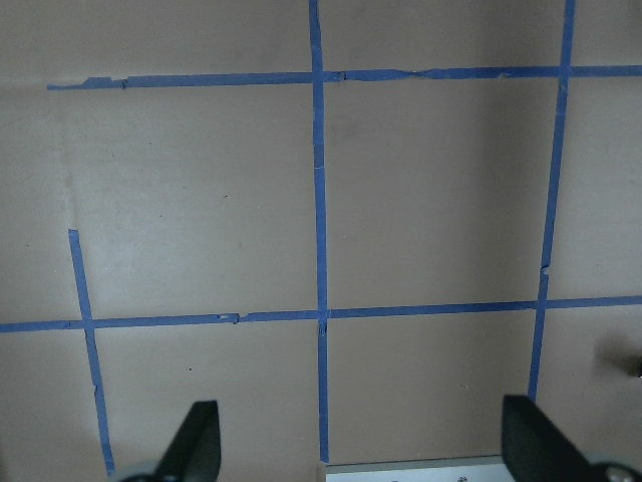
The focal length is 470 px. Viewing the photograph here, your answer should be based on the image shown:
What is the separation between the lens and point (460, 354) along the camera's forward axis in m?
0.519

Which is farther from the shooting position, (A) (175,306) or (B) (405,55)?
(A) (175,306)

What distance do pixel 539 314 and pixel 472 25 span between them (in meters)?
0.307

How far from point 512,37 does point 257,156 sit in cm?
26.4

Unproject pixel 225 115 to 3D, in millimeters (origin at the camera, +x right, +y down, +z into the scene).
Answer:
(-93, -118, 441)

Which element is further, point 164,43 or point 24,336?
point 24,336

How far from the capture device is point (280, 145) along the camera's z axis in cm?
45.1

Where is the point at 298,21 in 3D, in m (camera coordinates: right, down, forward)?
(-0.022, -0.199, 0.423)

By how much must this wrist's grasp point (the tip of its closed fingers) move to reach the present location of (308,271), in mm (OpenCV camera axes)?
(-27, -26, 325)

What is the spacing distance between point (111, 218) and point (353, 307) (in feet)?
0.858

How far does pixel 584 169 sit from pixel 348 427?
0.376 meters

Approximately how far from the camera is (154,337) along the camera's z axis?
497mm

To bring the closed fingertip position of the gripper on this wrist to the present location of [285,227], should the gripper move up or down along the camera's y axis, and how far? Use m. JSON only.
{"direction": "up", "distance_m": 0.071}

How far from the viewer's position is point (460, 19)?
0.428 metres

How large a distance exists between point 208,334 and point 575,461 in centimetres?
43.2

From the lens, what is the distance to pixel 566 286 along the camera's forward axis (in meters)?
0.503

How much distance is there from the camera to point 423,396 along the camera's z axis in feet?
1.740

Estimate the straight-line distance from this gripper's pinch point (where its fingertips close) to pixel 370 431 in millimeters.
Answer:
415

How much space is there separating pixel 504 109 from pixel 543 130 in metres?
0.045

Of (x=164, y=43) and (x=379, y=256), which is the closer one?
(x=164, y=43)

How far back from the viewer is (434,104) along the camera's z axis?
17.61 inches

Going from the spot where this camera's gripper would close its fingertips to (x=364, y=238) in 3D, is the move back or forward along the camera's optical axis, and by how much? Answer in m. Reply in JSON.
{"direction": "forward", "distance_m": 0.319}

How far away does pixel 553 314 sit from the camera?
51.1 cm

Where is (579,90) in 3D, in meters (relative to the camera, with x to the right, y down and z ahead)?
(0.247, -0.145, 0.449)

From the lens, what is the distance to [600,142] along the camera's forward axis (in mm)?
463
